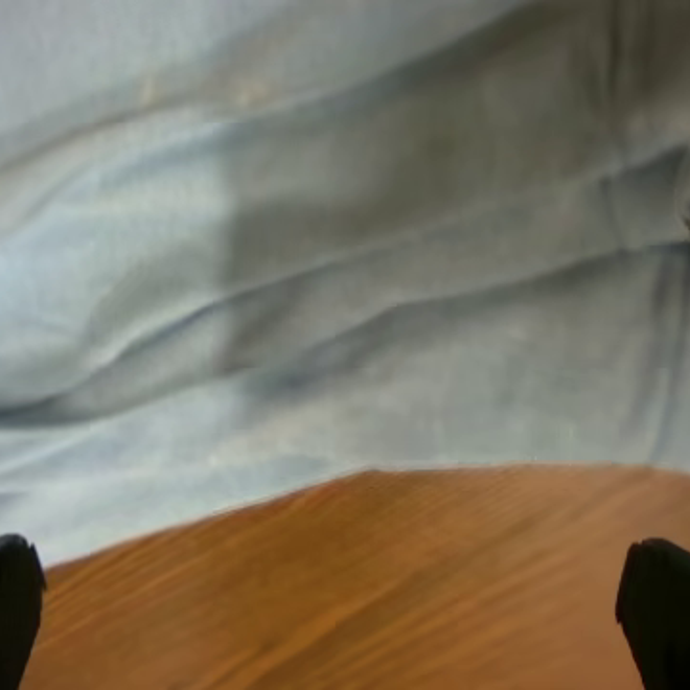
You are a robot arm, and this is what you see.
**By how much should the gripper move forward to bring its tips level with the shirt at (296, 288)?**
Approx. 3.6 in

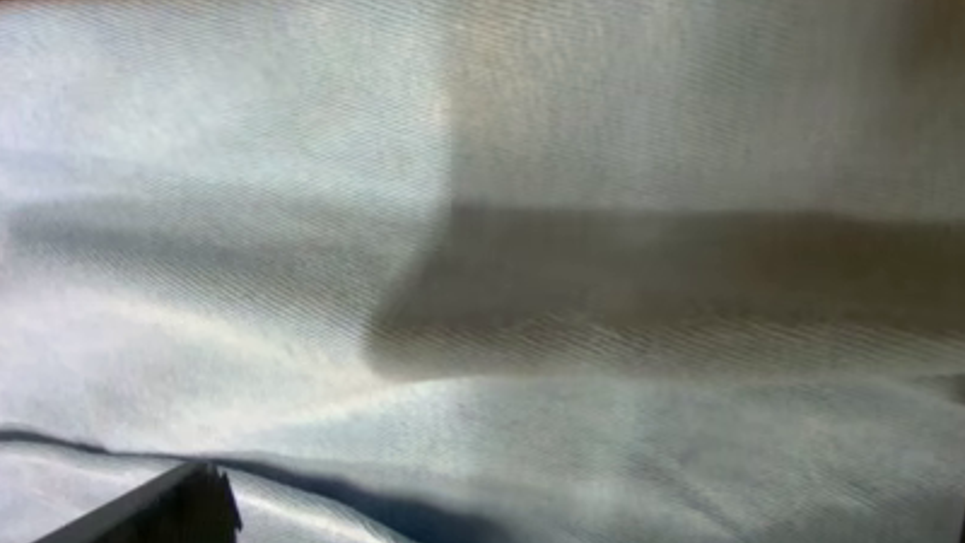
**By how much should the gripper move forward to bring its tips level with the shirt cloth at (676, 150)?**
Approx. 1.3 in

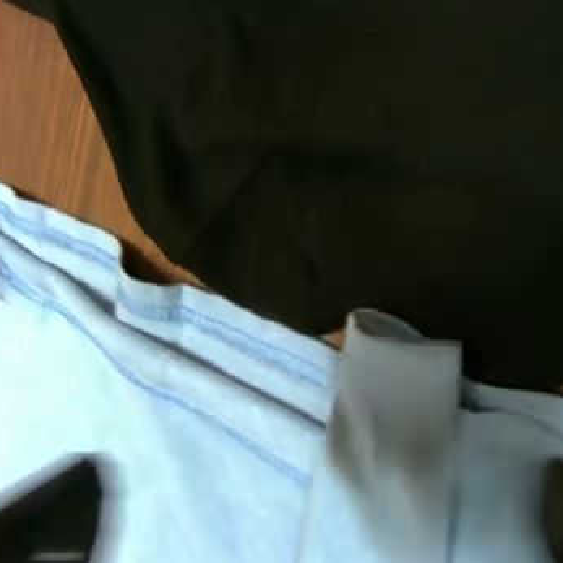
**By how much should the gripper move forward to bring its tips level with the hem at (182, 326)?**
Approx. 3.9 in

